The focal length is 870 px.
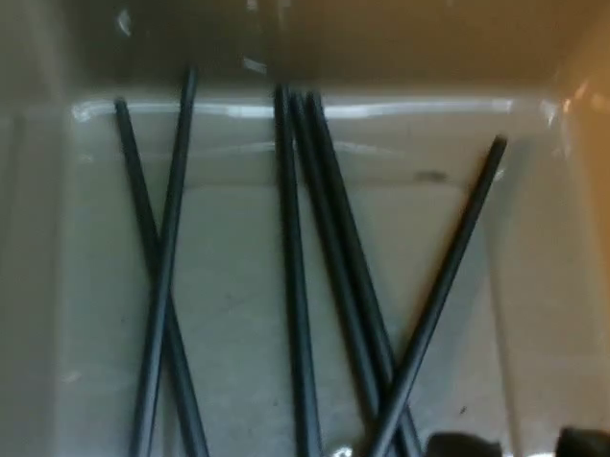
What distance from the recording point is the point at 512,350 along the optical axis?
0.247m

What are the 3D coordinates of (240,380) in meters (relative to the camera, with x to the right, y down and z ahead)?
(-0.017, 0.041, 0.235)

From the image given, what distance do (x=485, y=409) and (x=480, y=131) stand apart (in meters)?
0.086

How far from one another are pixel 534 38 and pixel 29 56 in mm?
147

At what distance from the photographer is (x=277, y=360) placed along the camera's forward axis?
0.238 meters

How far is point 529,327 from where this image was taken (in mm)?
250

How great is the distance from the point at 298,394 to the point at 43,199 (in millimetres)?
91

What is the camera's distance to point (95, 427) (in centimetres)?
22.7

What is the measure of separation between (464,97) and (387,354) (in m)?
0.087

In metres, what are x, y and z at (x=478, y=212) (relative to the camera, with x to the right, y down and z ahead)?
(0.050, -0.004, 0.261)

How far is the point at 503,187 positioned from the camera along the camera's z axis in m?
0.267

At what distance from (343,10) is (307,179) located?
1.92 inches

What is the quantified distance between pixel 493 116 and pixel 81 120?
0.126 metres

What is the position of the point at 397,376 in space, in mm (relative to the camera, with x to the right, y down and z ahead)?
(25, 40, 237)

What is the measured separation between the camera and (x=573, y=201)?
0.268 metres

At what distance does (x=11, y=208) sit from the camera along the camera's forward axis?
0.230 m

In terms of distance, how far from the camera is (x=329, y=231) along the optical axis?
0.831 ft

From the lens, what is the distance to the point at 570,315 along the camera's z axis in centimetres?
25.3
